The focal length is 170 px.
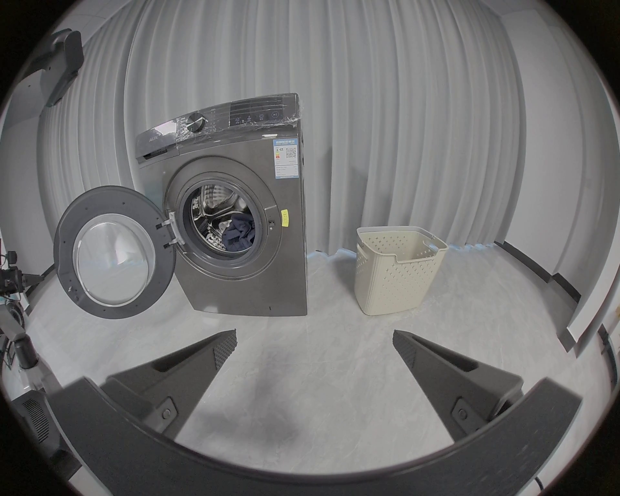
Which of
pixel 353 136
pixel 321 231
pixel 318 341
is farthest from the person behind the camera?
pixel 321 231

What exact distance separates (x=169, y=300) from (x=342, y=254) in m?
1.224

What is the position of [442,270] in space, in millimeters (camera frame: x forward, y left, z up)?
(1023, -966, -173)

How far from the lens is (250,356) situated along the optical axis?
575 mm

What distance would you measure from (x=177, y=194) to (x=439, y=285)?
1418 millimetres

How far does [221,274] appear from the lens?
0.627 metres

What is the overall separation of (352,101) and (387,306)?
1.142 meters

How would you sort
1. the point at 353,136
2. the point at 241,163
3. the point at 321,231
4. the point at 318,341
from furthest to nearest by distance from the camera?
the point at 321,231, the point at 353,136, the point at 318,341, the point at 241,163

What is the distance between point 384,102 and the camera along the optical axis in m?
0.751

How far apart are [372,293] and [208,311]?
2.607 ft

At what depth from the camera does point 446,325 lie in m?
0.634

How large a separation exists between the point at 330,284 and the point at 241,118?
2.889 ft

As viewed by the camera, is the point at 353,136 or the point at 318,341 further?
the point at 353,136

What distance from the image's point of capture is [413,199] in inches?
41.37

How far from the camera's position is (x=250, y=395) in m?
0.440

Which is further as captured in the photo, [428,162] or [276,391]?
[428,162]

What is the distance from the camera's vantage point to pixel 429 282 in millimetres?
674

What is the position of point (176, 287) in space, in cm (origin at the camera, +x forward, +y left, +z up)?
(91.4, 89.2, -26.9)

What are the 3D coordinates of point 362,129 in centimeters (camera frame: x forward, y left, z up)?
(85.8, -31.0, 71.3)

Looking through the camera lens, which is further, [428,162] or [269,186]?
[428,162]

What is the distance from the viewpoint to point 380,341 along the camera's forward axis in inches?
24.34

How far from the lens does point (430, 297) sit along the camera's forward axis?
2.666ft

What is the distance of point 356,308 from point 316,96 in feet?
3.839
